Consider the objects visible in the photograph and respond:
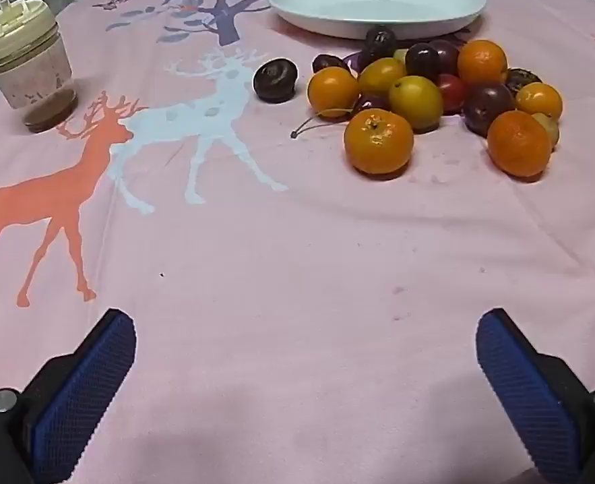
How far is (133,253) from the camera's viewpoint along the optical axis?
0.749ft

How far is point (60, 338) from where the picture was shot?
194 millimetres

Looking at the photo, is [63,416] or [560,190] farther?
[560,190]

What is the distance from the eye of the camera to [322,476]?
0.448 ft

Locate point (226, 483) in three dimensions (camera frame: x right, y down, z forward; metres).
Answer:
(-0.027, 0.094, 0.139)

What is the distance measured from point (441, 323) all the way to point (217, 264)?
0.117 meters

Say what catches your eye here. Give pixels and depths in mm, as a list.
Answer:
- pink deer-printed tablecloth [284,267]: 211 mm

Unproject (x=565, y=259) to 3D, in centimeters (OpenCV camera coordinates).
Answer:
(13.4, 1.2, 17.8)

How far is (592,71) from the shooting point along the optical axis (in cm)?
30.8

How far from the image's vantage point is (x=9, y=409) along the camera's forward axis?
64 mm

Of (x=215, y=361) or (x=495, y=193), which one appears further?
(x=495, y=193)

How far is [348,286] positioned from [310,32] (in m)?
0.312

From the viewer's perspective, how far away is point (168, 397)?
0.168 meters

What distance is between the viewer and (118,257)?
22.8cm

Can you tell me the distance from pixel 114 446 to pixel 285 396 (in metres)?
0.079

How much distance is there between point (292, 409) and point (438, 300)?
0.080m

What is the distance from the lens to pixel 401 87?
256 mm

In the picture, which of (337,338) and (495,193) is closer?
(337,338)
